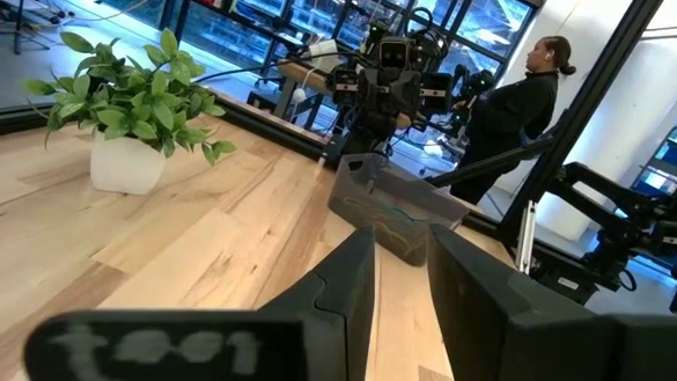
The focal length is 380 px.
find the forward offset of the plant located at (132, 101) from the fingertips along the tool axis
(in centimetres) About 23.2 centimetres along the axis.
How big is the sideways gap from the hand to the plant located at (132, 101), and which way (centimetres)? Estimate: 22.0 centimetres left.
